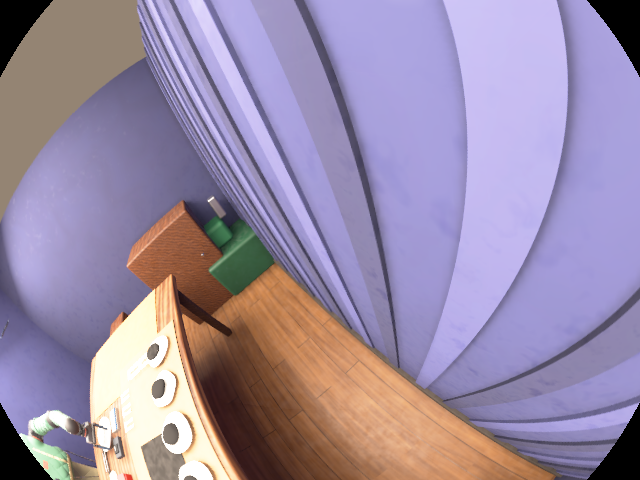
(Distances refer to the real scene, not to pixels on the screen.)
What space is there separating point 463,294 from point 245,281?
76.27 inches

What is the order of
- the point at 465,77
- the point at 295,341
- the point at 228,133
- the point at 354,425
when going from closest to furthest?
the point at 465,77 → the point at 228,133 → the point at 354,425 → the point at 295,341

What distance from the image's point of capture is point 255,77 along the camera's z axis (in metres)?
0.270

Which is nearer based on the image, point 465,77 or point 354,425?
point 465,77

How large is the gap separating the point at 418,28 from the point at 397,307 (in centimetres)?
50.2

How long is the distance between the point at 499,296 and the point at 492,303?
0.020 m

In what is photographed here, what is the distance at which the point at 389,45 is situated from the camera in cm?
11.4

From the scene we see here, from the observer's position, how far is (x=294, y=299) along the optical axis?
1694 millimetres

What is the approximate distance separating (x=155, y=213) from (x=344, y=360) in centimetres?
193.7

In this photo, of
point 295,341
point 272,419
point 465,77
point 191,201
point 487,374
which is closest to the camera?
point 465,77

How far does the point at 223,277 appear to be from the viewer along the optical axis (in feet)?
5.779

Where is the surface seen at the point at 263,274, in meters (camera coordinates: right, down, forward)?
(-0.546, 0.333, 2.025)

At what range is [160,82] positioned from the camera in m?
0.959

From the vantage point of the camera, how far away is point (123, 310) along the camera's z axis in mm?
1535

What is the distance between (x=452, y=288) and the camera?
241 millimetres

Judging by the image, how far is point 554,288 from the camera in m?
0.115

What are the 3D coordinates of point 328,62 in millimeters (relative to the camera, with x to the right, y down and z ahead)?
(8, -176, 164)

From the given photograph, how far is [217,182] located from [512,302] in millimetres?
2030

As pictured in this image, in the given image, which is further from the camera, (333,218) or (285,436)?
(285,436)

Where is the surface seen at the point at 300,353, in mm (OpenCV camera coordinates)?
(-134, 780, 1342)

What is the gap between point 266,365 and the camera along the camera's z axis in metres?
1.343

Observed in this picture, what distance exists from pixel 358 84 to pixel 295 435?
154.3cm

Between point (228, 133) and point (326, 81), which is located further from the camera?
point (228, 133)
